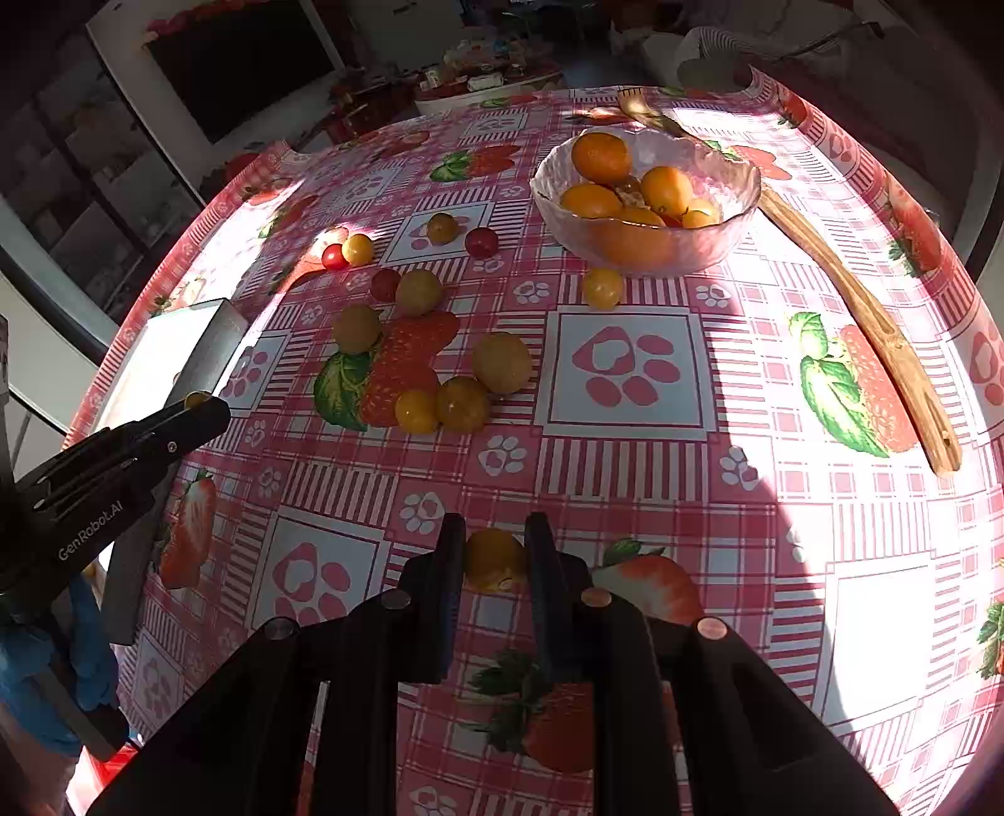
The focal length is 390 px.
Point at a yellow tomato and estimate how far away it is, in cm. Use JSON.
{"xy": [416, 406], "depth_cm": 16.0}
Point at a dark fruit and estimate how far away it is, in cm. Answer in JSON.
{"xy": [384, 282], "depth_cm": 21.1}
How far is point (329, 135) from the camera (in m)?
2.210
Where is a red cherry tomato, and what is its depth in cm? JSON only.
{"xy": [482, 239], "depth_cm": 20.8}
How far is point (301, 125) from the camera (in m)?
2.041
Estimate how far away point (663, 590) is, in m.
0.116
